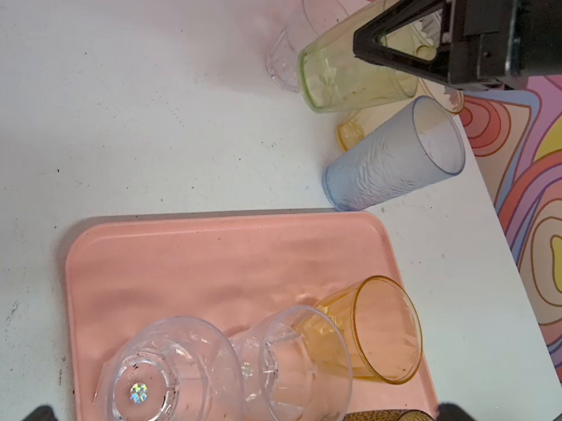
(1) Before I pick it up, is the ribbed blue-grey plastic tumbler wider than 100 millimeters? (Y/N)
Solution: N
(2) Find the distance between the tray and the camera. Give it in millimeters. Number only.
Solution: 365
